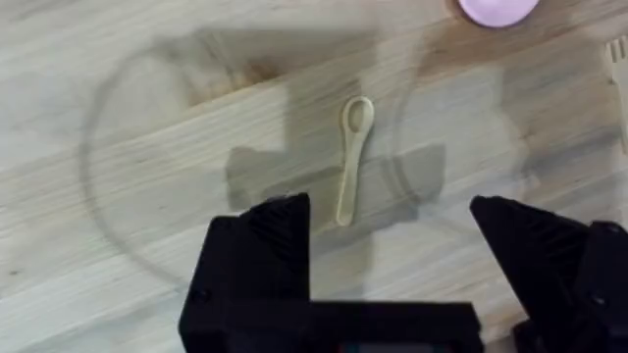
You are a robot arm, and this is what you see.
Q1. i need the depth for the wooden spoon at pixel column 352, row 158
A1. 303 millimeters.

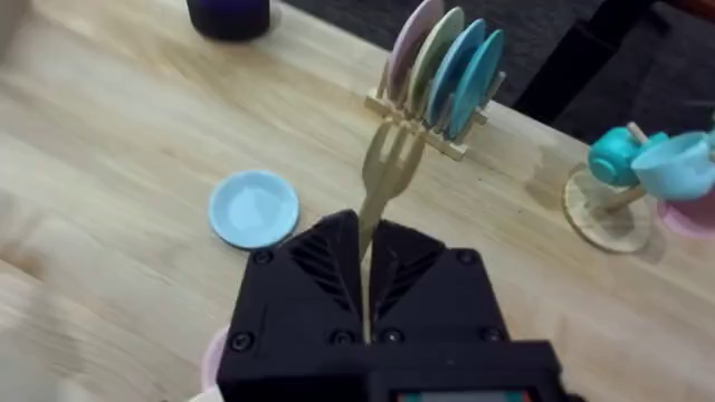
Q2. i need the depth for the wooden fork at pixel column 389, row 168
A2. 194 millimeters.

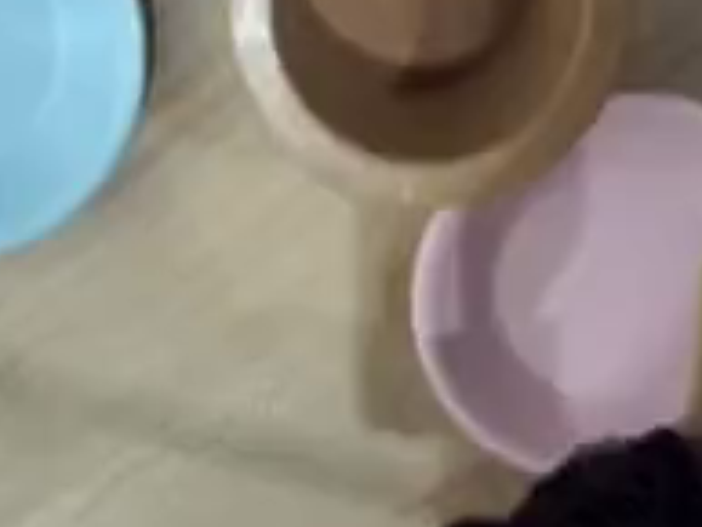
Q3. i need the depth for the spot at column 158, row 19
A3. 248 millimeters.

